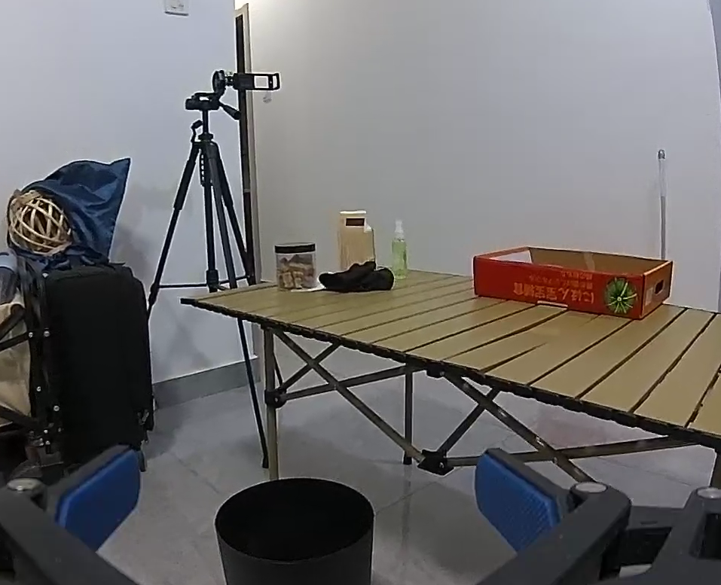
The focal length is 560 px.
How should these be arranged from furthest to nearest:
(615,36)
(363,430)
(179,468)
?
(615,36)
(363,430)
(179,468)

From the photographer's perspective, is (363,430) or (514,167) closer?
(363,430)

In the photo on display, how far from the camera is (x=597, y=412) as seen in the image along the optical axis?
49.9cm

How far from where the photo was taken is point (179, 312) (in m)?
1.837

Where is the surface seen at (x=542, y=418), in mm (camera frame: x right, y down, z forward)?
(560, 376, 1623)

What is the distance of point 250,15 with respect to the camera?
3529mm

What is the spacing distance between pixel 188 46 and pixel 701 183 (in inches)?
72.68

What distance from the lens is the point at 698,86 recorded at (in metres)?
1.643

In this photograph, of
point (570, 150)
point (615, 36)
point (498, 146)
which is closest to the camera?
point (615, 36)

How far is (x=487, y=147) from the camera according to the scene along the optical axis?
2368 mm

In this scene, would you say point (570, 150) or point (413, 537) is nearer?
point (413, 537)

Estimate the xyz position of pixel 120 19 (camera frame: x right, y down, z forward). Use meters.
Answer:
(-0.751, -0.894, 1.534)

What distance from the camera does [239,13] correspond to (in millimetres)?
3621

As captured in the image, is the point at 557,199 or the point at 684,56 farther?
the point at 557,199

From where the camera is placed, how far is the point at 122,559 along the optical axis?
3.180 feet

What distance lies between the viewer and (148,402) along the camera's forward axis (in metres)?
1.357

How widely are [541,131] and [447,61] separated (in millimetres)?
598

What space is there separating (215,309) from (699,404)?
31.88 inches

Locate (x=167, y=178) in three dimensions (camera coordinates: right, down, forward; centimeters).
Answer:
(-62.5, -37.9, 173.6)

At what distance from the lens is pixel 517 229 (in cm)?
232.3

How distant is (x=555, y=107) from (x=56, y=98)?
71.88 inches

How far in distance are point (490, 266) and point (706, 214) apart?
1.261m

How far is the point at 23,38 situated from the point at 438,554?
5.766 ft
